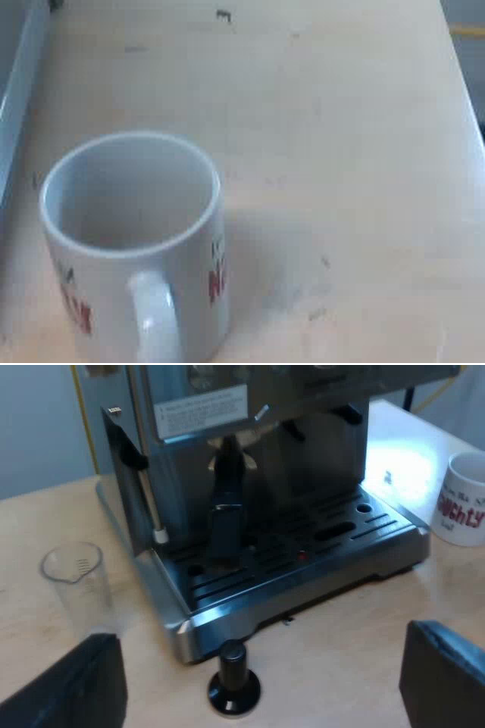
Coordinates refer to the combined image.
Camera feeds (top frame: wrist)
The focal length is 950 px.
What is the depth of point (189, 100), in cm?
63.2
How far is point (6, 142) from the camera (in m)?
0.551
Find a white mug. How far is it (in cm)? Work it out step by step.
Location: (138, 265)
Edges: (59, 285), (226, 274)
Apparent size = sqrt((226 - 59)^2 + (285 - 274)^2) = 167 px
Physical size ≈ 7.7 cm
Depth = focal length * physical size / apparent size = 950 * 7.7 / 167 = 43.8 cm
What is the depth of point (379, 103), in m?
0.617
